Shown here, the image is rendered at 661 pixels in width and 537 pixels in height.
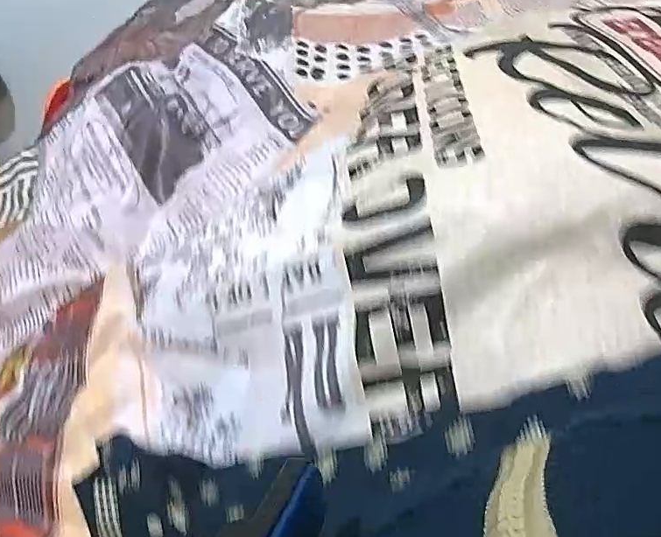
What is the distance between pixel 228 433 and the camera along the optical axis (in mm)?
258

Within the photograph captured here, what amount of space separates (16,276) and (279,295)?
258 mm

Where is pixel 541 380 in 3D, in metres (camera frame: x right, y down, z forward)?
(0.084, 0.045, 0.202)

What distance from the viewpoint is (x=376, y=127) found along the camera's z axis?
30.5 cm

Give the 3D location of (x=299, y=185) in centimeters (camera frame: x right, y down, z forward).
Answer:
(-1.8, -4.7, 30.4)

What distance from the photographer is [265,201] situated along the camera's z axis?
1.022 ft

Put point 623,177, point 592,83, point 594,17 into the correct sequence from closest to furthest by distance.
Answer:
1. point 623,177
2. point 592,83
3. point 594,17

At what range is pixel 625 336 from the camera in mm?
198

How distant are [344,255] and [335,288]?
0.015 m

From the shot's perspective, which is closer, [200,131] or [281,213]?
[281,213]

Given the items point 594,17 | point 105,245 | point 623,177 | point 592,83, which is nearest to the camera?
point 623,177

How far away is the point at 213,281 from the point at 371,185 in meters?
0.093

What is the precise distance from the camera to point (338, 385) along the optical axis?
240mm

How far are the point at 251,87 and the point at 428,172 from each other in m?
0.241

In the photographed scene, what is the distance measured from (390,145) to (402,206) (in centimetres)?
5.7

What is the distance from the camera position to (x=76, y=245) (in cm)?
39.1

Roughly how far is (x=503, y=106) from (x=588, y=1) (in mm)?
228

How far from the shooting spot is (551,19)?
1.125 feet

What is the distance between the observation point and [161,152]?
0.420 metres

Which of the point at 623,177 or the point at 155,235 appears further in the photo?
the point at 155,235

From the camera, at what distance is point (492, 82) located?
0.296 metres

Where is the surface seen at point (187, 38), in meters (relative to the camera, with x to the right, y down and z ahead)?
(-0.153, -0.226, 0.492)

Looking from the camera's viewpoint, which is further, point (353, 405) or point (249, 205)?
point (249, 205)
